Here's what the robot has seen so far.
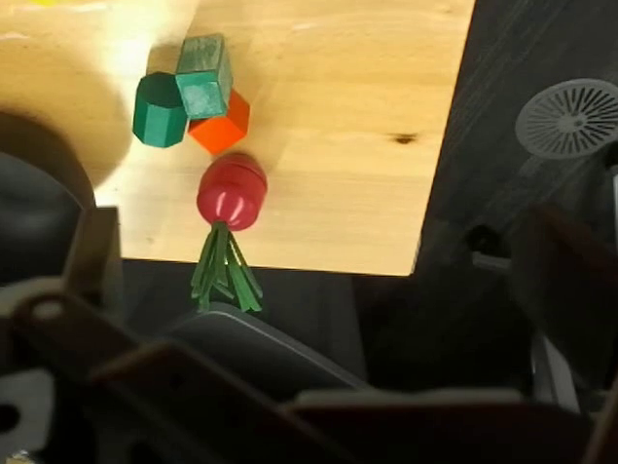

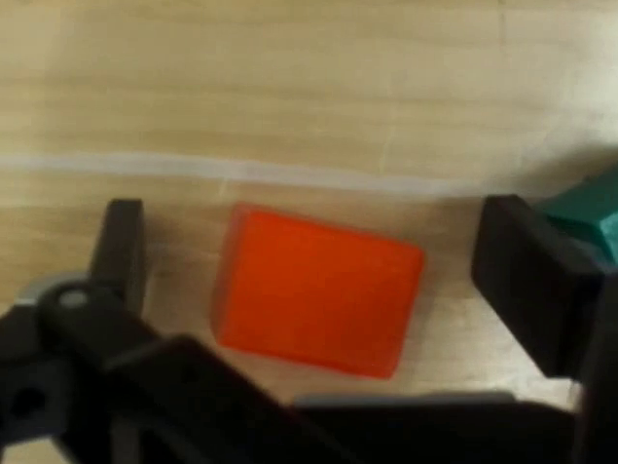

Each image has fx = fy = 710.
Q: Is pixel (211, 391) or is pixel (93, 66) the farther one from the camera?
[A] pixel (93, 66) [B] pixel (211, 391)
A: A
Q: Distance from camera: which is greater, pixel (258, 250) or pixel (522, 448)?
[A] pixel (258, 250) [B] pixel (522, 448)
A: A
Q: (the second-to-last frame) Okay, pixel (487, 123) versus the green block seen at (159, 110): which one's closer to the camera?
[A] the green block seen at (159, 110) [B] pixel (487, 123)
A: A
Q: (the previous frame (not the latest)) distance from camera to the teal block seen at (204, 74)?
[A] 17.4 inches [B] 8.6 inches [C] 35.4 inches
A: A
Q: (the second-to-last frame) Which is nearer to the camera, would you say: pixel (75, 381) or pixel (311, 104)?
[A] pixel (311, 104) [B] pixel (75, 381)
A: B
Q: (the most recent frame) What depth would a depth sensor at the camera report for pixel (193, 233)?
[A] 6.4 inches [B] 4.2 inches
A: A
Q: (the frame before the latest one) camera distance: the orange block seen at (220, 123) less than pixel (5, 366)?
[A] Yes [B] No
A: B
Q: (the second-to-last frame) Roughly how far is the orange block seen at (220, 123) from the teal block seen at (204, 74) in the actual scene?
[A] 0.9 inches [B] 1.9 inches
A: B
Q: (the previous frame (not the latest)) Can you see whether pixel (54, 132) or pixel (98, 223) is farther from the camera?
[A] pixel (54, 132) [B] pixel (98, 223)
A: A
